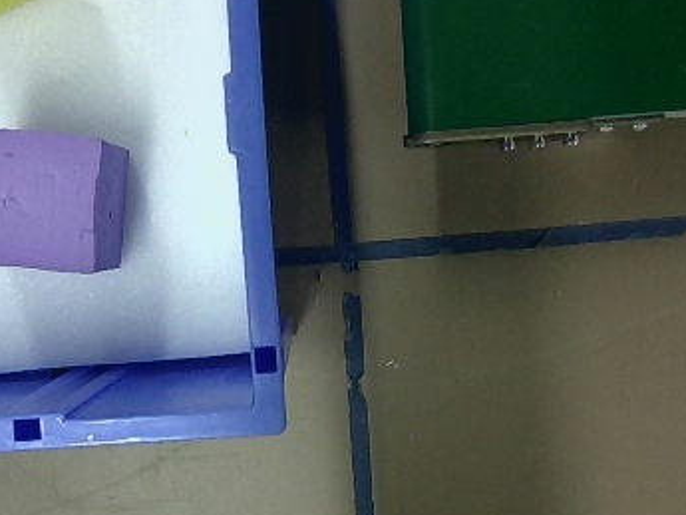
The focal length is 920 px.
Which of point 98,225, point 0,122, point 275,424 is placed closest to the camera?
point 275,424

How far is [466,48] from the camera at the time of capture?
42.4cm

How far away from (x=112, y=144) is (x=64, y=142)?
23 mm

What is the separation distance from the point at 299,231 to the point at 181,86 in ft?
0.32

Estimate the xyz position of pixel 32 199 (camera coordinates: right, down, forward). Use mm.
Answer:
(-134, -25, 393)

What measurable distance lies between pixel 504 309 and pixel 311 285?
0.340ft

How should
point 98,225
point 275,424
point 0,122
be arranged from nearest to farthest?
point 275,424, point 98,225, point 0,122

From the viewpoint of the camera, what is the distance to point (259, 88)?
354mm

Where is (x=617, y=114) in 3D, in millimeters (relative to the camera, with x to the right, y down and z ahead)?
(122, -64, 426)

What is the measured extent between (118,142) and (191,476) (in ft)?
0.60

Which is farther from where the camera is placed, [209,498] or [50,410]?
[209,498]

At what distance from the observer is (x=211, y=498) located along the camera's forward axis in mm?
493

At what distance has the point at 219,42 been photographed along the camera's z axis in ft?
1.48

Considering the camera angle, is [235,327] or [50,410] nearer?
[50,410]

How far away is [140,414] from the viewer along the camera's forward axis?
13.90 inches

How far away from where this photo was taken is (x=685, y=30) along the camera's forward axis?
42.7cm

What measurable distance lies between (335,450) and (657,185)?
0.22 meters

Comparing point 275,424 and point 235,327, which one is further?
point 235,327

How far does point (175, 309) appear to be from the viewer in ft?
1.48

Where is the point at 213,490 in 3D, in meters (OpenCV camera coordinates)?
(-0.071, 0.127, 0.493)

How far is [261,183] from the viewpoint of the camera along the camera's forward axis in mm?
355

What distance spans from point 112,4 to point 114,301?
0.473 feet

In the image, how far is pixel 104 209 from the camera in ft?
1.35
